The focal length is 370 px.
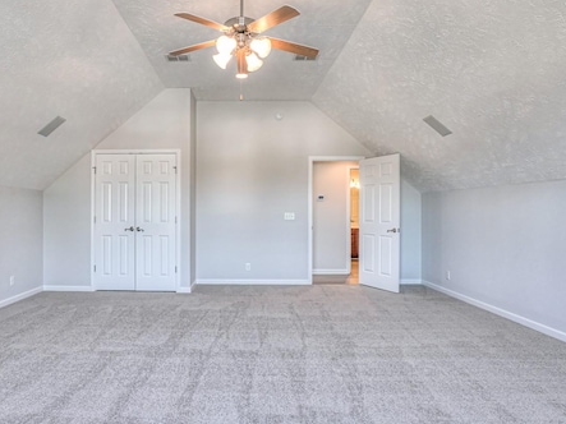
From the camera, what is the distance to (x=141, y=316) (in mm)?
4078

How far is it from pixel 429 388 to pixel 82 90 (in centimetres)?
422

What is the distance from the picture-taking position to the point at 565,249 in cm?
376

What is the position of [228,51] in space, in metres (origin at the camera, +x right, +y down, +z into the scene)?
(-0.40, -1.15, 2.58)

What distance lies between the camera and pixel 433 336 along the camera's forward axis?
3.77m

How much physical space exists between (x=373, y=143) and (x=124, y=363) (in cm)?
456

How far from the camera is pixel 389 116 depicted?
4.72 metres

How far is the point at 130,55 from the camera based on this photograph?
3836mm

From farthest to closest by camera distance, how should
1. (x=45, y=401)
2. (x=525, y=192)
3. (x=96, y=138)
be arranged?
(x=96, y=138) > (x=525, y=192) > (x=45, y=401)

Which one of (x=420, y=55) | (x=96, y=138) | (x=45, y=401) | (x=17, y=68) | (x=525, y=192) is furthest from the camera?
(x=96, y=138)

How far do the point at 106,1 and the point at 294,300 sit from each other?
13.0ft

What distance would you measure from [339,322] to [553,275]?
2083 mm

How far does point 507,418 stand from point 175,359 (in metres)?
2.27

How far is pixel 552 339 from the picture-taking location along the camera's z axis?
3.81 meters

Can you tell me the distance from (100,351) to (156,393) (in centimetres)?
98

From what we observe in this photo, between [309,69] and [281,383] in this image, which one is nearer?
[281,383]

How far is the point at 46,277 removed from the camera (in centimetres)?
518

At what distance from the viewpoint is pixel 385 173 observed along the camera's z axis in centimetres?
568

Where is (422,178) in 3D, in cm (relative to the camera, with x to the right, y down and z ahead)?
(201, -51, 569)

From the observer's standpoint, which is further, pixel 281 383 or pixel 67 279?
pixel 67 279

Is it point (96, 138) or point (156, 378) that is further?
point (96, 138)

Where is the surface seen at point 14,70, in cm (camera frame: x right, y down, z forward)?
(-226, -119, 282)

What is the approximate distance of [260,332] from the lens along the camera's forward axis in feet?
12.0
